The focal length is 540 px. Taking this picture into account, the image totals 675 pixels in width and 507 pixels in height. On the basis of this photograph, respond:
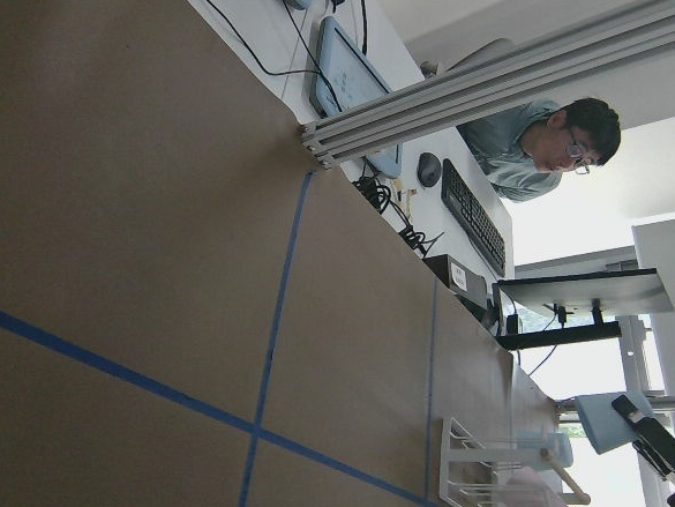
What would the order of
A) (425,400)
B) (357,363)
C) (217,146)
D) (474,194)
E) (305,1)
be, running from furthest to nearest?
1. (474,194)
2. (305,1)
3. (425,400)
4. (357,363)
5. (217,146)

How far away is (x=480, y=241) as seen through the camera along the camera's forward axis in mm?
1561

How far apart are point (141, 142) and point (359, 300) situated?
0.39 meters

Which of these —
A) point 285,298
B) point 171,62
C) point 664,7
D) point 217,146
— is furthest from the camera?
point 285,298

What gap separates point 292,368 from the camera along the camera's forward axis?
62.8cm

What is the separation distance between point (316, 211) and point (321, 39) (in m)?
0.43

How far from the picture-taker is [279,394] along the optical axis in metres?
0.60

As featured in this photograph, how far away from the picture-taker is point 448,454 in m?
0.89

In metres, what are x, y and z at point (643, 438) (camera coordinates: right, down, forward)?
(0.399, 0.241, 0.706)

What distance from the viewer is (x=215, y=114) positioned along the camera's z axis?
0.60 metres

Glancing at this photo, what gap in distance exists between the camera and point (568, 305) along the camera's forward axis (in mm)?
1344

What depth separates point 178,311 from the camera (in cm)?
50.5

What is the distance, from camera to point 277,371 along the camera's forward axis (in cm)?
60.4

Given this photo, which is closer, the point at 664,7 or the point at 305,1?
the point at 664,7

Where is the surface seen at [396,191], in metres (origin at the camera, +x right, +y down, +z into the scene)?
(0.130, -0.138, 1.184)

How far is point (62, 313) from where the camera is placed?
16.25 inches

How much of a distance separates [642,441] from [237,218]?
60.1cm

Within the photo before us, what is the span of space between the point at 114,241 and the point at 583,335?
1.20 m

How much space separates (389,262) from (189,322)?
1.417 feet

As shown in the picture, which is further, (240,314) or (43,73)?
(240,314)

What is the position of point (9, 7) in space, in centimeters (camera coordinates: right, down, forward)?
(-26.1, -19.6, 42.0)

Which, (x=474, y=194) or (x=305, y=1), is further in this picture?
(x=474, y=194)

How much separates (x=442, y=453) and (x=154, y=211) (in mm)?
640
